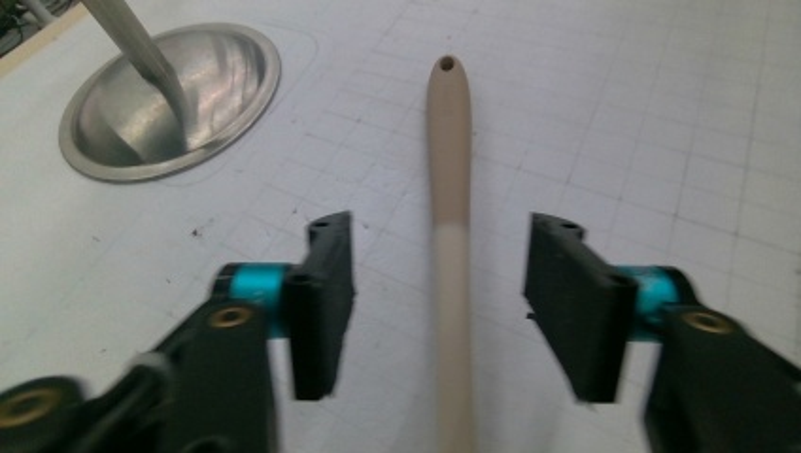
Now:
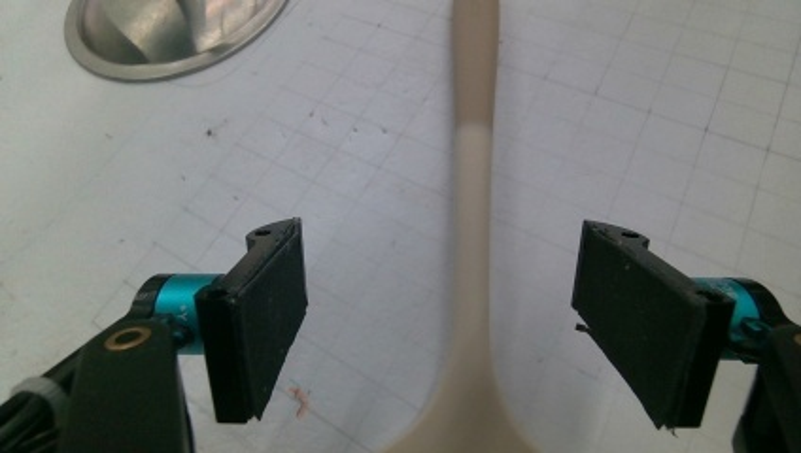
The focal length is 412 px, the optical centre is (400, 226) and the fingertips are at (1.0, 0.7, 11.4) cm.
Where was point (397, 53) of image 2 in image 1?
[377, 148]
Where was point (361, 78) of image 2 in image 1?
[343, 173]
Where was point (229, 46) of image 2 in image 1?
[217, 144]
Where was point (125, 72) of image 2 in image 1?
[115, 174]
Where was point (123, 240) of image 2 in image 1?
[106, 350]
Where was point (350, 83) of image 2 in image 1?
[332, 179]
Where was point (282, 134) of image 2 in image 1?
[266, 233]
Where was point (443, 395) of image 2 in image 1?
out of view
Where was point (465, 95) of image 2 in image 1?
[442, 188]
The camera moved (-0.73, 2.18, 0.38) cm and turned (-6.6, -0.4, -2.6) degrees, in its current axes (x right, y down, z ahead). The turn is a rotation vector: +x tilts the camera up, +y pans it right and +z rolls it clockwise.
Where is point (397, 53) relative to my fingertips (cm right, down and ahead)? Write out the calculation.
In image 1: (377, 148)
Lens distortion: small
Corrected for the turn = (377, 148) rotated by (6.6, 0.4, 2.6) degrees = (384, 97)
Disparity in y = 97 - 53 = 44 px
Pixels from centre = 97 - 226 = -129 px
Depth = (focal length * move down - pixels from centre * move ahead) / disparity = (412 * 2.18 - (-129) * 0.38) / 44 = (898.16 - (-49.02)) / 44 = 947.18 / 44 = 21.5 cm
Right of the camera = (x - centre x) * depth / focal length = (397 - 400) * 21.5 / 412 = -0.2 cm
Down from the camera = (y - centre y) * depth / focal length = (53 - 226) * 21.5 / 412 = -9.0 cm
From the fingertips = (right, down, depth) - fingertips = (-0.2, -9.0, 21.5) - (1.0, 0.7, 11.4) = (-1.2, -9.7, 10.1) cm
Between the fingers? no
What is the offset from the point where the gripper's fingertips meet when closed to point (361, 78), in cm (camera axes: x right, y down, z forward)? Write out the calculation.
In image 1: (343, 173)
Lens distortion: small
Corrected for the turn = (343, 173) rotated by (6.6, 0.4, 2.6) degrees = (348, 121)
Disparity in y = 121 - 78 = 43 px
Pixels from centre = 121 - 226 = -105 px
Depth = (focal length * move down - pixels from centre * move ahead) / disparity = (412 * 2.18 - (-105) * 0.38) / 43 = (898.16 - (-39.9)) / 43 = 938.06 / 43 = 21.8 cm
Right of the camera = (x - centre x) * depth / focal length = (361 - 400) * 21.8 / 412 = -2.1 cm
Down from the camera = (y - centre y) * depth / focal length = (78 - 226) * 21.8 / 412 = -7.8 cm
From the fingertips = (right, down, depth) - fingertips = (-2.1, -7.8, 21.8) - (1.0, 0.7, 11.4) = (-3.1, -8.5, 10.4) cm
Between the fingers? no
